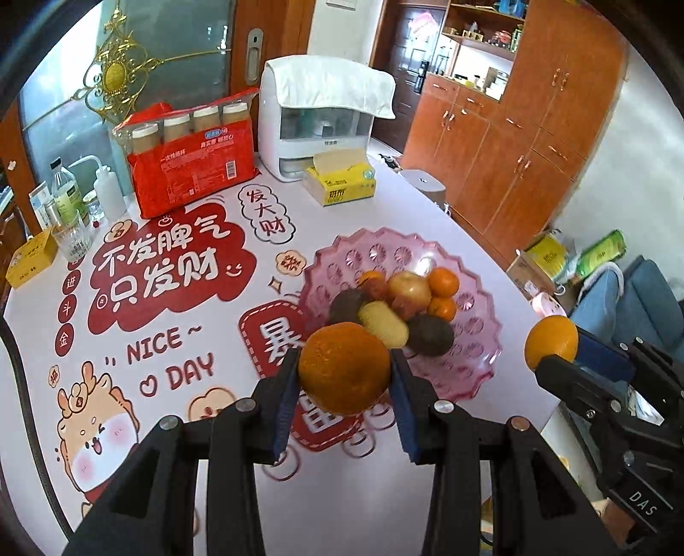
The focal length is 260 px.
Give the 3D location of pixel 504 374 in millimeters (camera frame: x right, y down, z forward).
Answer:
(264, 136, 348)

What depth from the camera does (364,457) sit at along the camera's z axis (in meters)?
0.257

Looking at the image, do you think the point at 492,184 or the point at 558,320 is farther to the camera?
the point at 492,184

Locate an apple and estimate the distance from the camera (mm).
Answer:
(410, 291), 339 mm

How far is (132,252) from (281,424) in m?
0.492

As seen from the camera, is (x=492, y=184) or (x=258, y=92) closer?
(x=258, y=92)

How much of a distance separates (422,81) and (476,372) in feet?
9.627

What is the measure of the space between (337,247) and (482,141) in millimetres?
1771

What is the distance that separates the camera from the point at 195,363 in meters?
0.290

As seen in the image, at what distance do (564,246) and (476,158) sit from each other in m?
0.922

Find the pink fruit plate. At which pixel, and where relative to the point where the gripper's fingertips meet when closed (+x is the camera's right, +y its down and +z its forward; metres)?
(478, 337), offset (0.192, 0.031, 0.195)

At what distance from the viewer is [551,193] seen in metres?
1.156

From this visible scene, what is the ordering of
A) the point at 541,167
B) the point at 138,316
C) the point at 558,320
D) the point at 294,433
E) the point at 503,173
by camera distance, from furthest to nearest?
the point at 503,173 > the point at 541,167 > the point at 138,316 > the point at 294,433 > the point at 558,320

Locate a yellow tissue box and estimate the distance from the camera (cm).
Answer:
[342, 182], 51.1 cm

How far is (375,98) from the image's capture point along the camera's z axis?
1.548 ft

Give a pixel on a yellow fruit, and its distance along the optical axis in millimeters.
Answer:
(382,323), 295 millimeters

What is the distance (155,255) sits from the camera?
1.261 feet

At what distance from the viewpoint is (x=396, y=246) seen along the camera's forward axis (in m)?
0.406

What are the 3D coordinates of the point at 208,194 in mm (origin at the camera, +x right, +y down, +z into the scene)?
(-295, -215, 510)

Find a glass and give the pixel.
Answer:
[77, 239]

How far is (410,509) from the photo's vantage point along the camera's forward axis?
0.218m

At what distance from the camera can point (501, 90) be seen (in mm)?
1167
